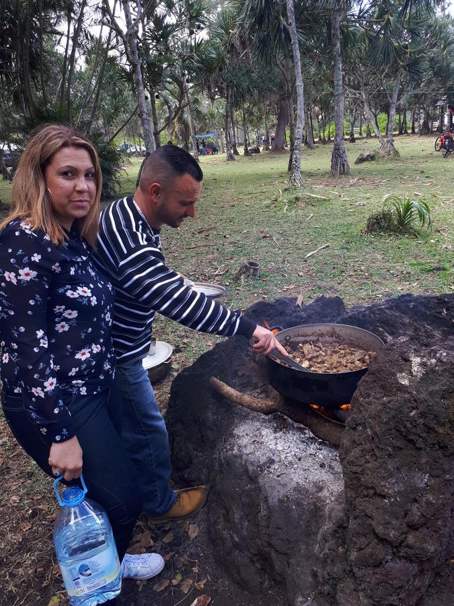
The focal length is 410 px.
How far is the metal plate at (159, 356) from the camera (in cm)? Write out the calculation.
Edge pixels: (162, 341), (148, 370)
Real size ≈ 30.5 cm
Size in the image = √((162 − 148)² + (370 − 341)²) = 32 px
Depth = focal length × real size / size in the image = 410 × 30.5 / 32 = 390.8 cm
